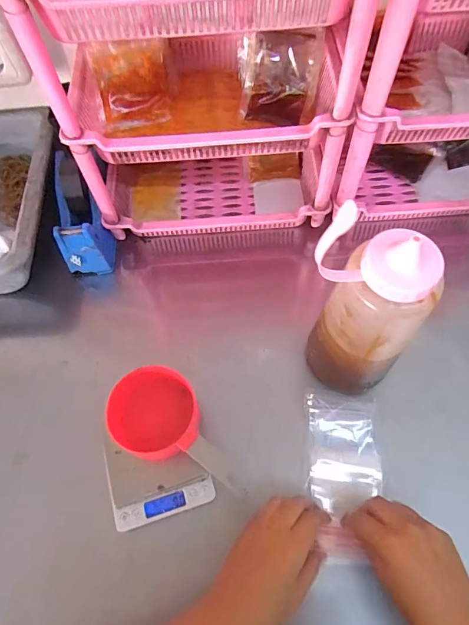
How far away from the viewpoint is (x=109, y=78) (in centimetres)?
48.0

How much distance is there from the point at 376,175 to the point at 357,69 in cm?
29.1

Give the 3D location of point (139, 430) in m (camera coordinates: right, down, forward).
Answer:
(-0.097, 0.121, 0.424)

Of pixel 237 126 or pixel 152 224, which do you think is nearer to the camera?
pixel 237 126

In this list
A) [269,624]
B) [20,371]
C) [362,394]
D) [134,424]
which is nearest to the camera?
[269,624]

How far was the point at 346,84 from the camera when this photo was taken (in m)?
0.388

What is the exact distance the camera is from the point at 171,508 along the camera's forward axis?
42.8 centimetres

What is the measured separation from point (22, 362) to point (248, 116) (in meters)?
0.417

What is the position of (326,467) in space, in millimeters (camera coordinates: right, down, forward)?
(99, 167, 445)

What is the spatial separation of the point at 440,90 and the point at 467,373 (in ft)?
1.119

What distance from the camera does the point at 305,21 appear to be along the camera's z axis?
0.347 metres

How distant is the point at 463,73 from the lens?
0.517 m

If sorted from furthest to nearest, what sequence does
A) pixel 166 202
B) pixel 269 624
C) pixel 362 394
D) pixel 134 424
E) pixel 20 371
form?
pixel 166 202 > pixel 20 371 > pixel 362 394 > pixel 134 424 > pixel 269 624

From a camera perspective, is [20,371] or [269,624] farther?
[20,371]

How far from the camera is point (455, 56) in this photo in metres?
0.534

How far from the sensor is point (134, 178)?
2.036 feet

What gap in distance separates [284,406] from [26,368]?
32.4cm

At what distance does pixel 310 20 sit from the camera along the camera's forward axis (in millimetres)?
346

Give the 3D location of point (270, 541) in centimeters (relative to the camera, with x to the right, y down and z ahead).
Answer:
(3.1, 19.8, 35.7)

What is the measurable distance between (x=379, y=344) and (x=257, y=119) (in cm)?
31.5

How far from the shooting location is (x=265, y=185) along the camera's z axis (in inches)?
24.95

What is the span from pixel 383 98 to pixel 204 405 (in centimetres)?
37.1

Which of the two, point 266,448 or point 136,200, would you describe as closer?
point 266,448
